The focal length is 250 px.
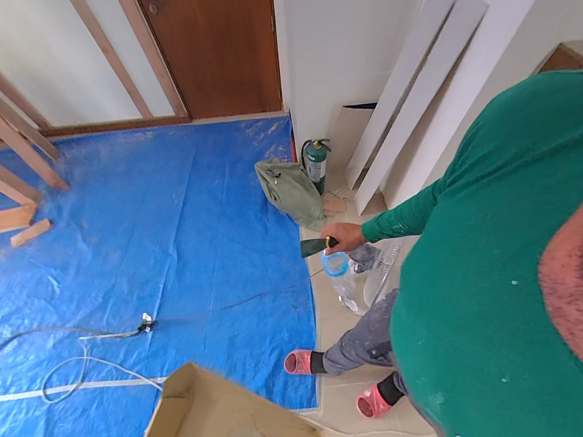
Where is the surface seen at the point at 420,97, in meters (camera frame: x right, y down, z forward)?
(0.610, -0.569, 1.160)

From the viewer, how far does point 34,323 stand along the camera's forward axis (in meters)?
1.50

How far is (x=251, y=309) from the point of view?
4.968 feet

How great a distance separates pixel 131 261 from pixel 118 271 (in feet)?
0.32

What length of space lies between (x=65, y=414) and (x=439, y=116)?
2.29m

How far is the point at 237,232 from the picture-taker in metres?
1.83

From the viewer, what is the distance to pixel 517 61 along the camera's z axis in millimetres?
812

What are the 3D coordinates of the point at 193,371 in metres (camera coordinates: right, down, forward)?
(-0.188, 0.294, 0.472)

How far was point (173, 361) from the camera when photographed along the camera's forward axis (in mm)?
1349

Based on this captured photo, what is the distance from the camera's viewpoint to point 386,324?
680mm

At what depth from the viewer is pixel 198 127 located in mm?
2538

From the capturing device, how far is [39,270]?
168.3cm

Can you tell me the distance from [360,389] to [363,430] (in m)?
0.16

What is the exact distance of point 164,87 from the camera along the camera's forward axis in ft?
7.74

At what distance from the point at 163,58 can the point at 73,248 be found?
1.73 meters

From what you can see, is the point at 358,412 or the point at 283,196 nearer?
the point at 358,412

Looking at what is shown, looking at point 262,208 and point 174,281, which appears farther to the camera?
point 262,208

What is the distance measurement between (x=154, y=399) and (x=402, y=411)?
1260 millimetres

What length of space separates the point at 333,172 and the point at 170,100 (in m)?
1.83

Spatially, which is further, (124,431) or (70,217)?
(70,217)

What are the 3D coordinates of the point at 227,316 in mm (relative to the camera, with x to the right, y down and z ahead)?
(-391, 598, 1492)

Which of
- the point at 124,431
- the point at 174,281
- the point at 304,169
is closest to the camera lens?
the point at 124,431

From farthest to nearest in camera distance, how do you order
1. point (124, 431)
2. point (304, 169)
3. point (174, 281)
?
1. point (304, 169)
2. point (174, 281)
3. point (124, 431)
